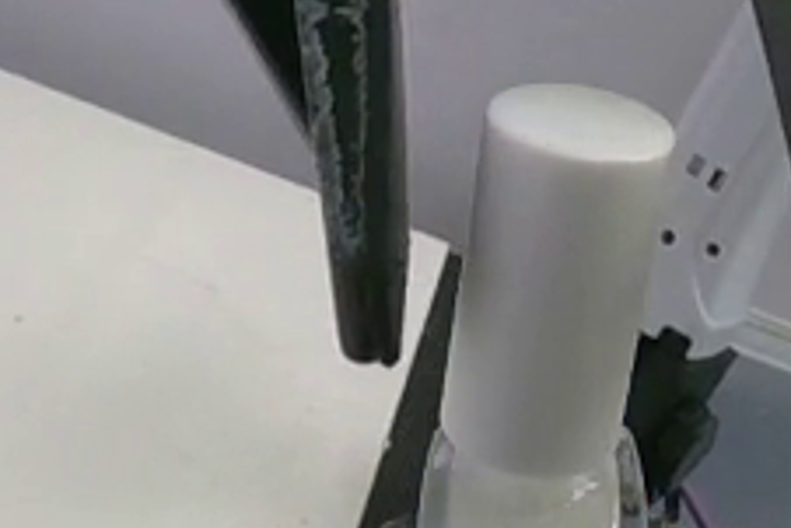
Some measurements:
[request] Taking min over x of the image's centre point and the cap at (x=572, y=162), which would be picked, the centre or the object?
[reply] the centre
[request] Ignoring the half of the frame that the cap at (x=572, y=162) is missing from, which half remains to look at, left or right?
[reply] right
